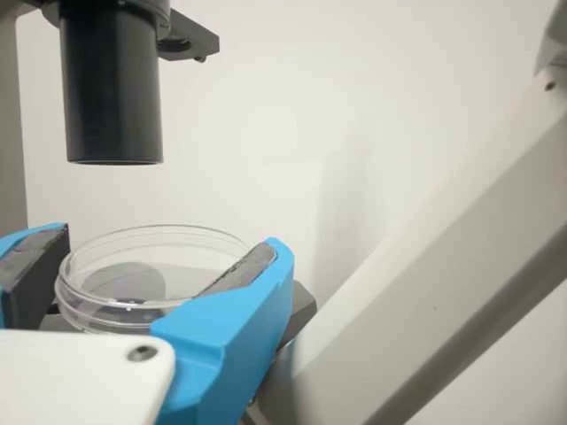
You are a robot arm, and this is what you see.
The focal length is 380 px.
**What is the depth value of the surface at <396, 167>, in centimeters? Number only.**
37.0

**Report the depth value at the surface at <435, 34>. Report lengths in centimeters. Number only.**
34.6

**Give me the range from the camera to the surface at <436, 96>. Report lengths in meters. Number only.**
0.348

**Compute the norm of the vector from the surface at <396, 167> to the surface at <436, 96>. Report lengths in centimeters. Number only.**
7.1

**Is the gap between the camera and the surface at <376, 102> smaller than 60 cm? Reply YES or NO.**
YES

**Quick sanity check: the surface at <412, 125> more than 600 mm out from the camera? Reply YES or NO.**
NO

